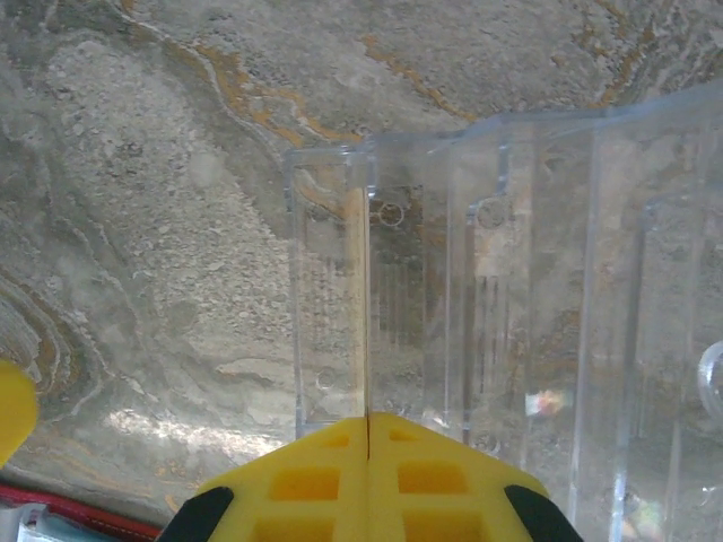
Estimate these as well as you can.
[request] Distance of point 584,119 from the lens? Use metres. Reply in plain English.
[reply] Seen from the camera, point 584,119 lies at a depth of 0.148 m.
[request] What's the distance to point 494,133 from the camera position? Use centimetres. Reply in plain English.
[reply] Seen from the camera, point 494,133 lies at a depth of 15.0 cm.
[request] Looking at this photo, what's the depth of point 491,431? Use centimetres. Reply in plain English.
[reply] Point 491,431 lies at roughly 16.7 cm from the camera.
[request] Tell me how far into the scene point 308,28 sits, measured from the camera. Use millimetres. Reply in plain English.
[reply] Measured from the camera, point 308,28 is 147 mm away.
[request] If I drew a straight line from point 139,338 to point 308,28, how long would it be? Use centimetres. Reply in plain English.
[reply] The distance of point 139,338 from point 308,28 is about 12.8 cm.
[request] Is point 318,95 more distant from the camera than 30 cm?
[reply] no
